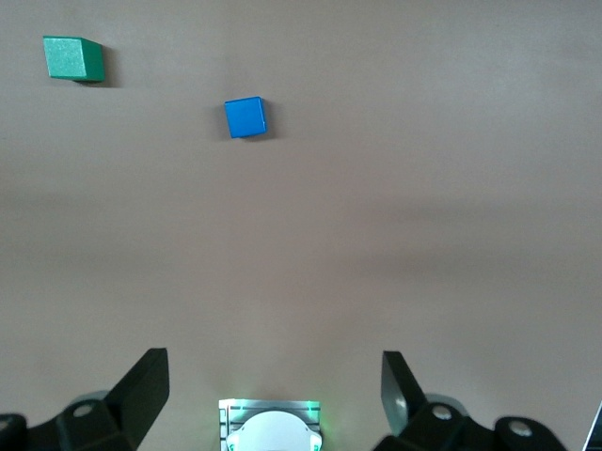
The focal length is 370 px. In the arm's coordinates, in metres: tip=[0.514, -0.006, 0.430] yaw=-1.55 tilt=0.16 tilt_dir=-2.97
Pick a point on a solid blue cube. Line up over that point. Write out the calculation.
Solid blue cube: at (245, 115)
Going straight down, the gripper lands at: (286, 190)
Error right in the picture: about -0.053 m
Error up in the picture: about 0.114 m
Picture right, in the arm's axes = (cos(yaw), sin(yaw)) = (cos(-1.55), sin(-1.55)) = (0.021, -1.000)
Picture up, in the arm's axes = (-sin(yaw), cos(yaw)) = (1.000, 0.021)
Move = error right * picture right + error up * picture up = -0.053 * (0.021, -1.000) + 0.114 * (1.000, 0.021) = (0.113, 0.055) m
Goal = tip + move = (0.514, -0.006) + (0.113, 0.055) = (0.627, 0.049) m
Length of the move = sqrt(0.113^2 + 0.055^2) = 0.126 m
Lined up before moving (within 0.02 m)? 0.126 >= 0.02, so no
